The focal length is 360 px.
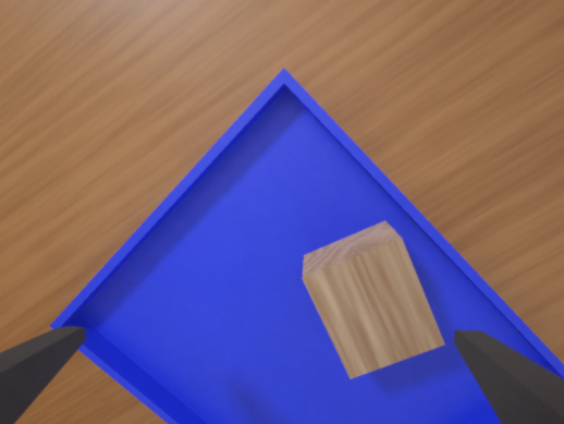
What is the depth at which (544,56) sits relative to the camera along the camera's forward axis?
0.134 m

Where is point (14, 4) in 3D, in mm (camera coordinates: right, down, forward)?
(-103, -79, 146)

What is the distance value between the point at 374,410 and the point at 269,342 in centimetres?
6.0

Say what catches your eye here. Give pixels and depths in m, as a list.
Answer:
- block (370, 300): 0.125 m
- tray (259, 331): 0.161 m

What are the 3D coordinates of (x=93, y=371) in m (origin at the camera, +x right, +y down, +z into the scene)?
(-0.092, 0.078, 0.175)

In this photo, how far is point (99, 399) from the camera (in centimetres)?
17.8

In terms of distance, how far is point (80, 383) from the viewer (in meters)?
0.177

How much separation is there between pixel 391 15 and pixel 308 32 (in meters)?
0.031

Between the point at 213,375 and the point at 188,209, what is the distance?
0.261ft

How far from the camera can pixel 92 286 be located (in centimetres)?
15.0

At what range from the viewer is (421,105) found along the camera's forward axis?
0.141 metres

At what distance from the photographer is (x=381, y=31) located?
0.137 m

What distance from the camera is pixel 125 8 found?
0.143 metres

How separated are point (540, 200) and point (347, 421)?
131 mm

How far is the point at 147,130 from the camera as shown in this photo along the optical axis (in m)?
0.151
